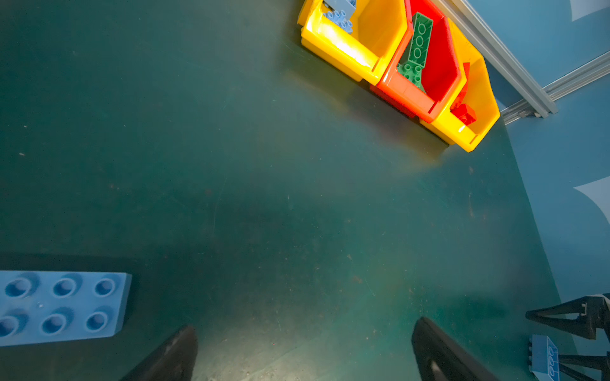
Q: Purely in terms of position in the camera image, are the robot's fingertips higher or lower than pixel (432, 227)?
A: Lower.
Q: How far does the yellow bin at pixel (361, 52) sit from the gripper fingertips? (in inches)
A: 12.1 inches.
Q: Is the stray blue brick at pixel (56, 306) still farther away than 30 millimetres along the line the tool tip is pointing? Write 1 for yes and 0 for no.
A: 0
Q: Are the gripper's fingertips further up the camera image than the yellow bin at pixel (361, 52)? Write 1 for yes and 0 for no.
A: 0.
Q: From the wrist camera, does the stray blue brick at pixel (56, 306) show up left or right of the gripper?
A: Left.
